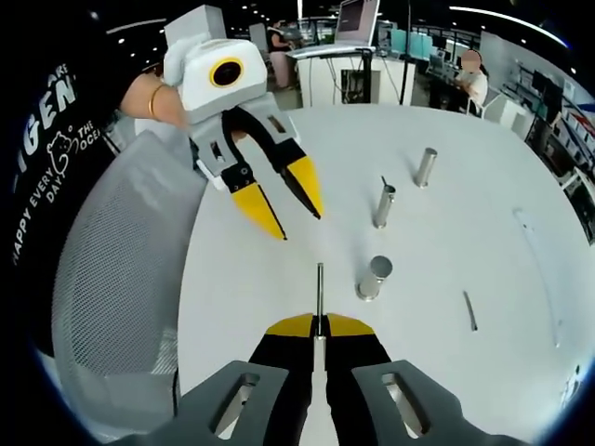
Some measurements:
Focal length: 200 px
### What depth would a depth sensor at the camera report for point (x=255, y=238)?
24.6 cm.

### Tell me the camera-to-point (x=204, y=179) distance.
33.5 cm.

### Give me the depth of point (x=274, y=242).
23.9 cm.

